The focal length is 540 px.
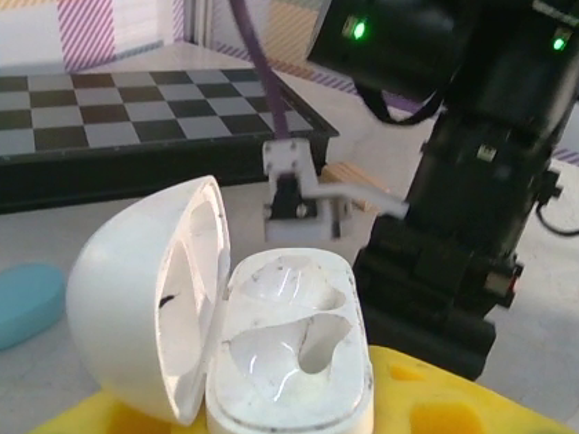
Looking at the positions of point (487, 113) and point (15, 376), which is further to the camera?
point (15, 376)

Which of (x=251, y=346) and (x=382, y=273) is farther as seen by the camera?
(x=382, y=273)

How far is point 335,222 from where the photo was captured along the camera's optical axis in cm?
27.3

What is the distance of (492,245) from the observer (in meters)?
0.240

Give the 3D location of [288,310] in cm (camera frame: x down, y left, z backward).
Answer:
(1.3, 0.0, -7.7)

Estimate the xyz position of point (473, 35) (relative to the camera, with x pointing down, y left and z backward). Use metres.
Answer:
(-0.080, -0.081, -0.232)

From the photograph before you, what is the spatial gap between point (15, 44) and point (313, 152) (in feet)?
1.229

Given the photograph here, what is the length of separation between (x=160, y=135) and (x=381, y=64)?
272 millimetres

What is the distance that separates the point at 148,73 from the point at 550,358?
0.454m

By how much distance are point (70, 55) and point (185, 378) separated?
2.316 feet

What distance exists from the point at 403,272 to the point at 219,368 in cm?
17.4

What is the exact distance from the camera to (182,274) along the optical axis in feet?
0.230

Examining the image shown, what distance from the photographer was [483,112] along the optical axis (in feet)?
0.767

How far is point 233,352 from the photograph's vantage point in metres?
0.068

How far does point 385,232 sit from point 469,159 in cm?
5.1

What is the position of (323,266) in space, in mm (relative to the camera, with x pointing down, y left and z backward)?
(8, -6, -91)

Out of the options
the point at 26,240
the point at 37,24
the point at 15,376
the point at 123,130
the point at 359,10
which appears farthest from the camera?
the point at 37,24

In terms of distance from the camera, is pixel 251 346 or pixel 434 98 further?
pixel 434 98

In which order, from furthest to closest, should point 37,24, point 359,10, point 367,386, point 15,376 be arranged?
point 37,24 → point 15,376 → point 359,10 → point 367,386

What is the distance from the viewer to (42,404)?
284 millimetres

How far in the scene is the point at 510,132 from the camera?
0.234 m

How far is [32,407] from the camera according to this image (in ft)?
0.926

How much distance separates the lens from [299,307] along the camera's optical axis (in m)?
0.077
